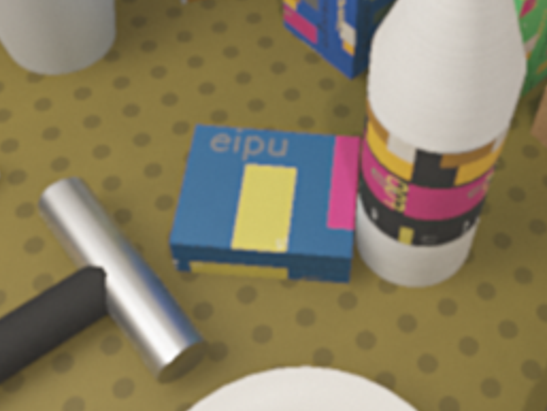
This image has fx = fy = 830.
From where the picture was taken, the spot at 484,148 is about 32.0 centimetres away.
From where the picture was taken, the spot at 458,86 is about 28.9 centimetres away.
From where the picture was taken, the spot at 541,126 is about 44.9 centimetres away.
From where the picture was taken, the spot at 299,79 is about 48.7 centimetres away.
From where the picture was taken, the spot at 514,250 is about 42.2 centimetres away.
